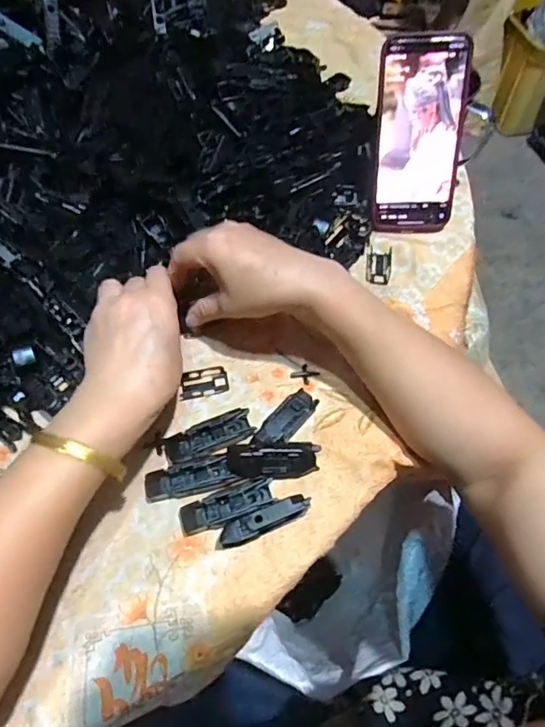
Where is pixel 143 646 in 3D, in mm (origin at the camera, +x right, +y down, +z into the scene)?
(-82, 181, 301)

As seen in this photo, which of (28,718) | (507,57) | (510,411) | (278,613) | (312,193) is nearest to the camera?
(28,718)

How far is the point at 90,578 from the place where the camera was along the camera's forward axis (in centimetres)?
32.0

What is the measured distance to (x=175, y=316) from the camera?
33.0 centimetres

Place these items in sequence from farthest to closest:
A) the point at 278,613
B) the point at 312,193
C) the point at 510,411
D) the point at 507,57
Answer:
the point at 507,57, the point at 278,613, the point at 312,193, the point at 510,411

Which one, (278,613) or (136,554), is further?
(278,613)

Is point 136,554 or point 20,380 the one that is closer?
point 136,554

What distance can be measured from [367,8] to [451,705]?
2.01m

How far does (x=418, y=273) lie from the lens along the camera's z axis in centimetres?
43.8

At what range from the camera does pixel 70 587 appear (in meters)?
0.32

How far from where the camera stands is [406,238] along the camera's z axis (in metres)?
0.46

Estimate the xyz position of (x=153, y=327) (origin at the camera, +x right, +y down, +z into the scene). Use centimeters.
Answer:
(-8.0, -2.4, 31.6)

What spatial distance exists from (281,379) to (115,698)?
9.52 inches

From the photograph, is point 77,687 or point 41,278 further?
point 41,278

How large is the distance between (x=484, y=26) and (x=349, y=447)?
4.468ft

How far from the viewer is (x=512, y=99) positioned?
132.6cm

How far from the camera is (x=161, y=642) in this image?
0.991 ft

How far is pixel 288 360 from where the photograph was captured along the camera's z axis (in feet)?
1.32

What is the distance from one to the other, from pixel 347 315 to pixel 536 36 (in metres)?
1.34

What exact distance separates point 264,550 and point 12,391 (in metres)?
0.23

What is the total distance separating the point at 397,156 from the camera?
0.43m

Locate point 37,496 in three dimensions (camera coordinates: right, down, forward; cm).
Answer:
(-12.7, 7.2, 25.6)

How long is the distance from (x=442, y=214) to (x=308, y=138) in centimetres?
14.9
